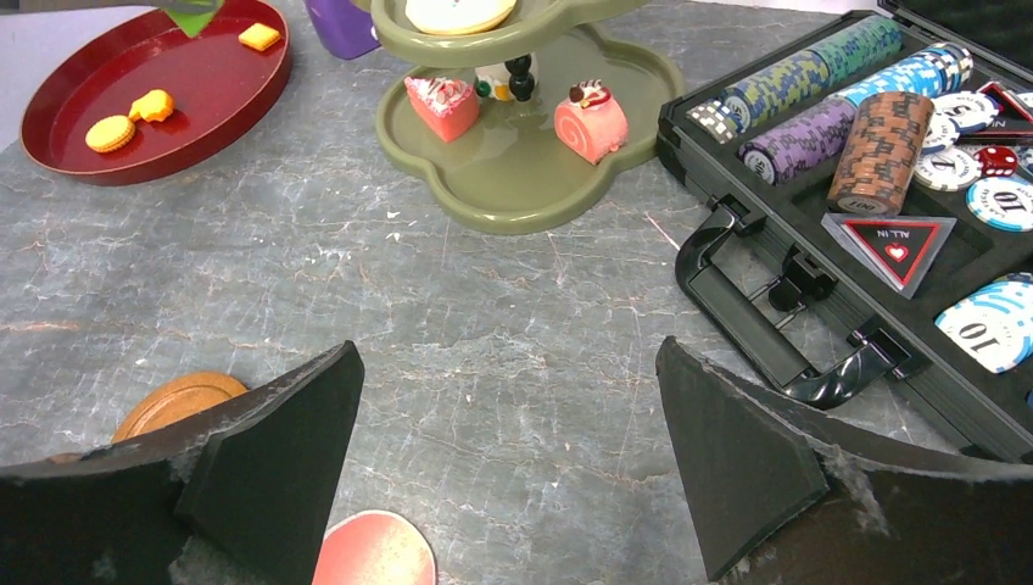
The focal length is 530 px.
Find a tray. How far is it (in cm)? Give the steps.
Position in the image: (224, 79)
Edges: (30, 158), (287, 29)
Size in the image = √((287 - 30)² + (158 - 29)²) = 288 px
Real size ≈ 29.6 cm
Distance = focal length × real size / size in the image = 530 × 29.6 / 288 = 54.5 cm
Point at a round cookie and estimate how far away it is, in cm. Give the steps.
Position in the image: (112, 131)
Edges: (87, 145), (132, 123)
Size in the image = √((132 - 87)² + (145 - 123)²) = 50 px
Real size ≈ 5.0 cm
Distance = focal length × real size / size in the image = 530 × 5.0 / 50 = 53.0 cm
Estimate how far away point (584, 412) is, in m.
0.335
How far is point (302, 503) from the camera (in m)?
0.109
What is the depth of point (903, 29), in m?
0.395
